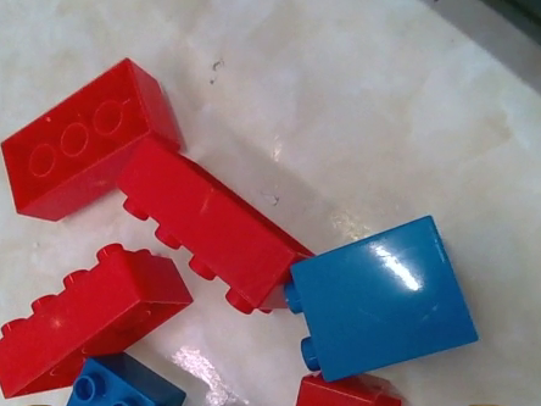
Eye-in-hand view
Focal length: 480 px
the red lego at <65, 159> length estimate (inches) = 2.7
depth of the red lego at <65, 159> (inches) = 6.9
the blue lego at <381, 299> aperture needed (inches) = 1.5
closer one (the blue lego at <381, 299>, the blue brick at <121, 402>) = blue lego
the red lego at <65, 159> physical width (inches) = 1.4
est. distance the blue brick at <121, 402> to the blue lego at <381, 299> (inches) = 3.5
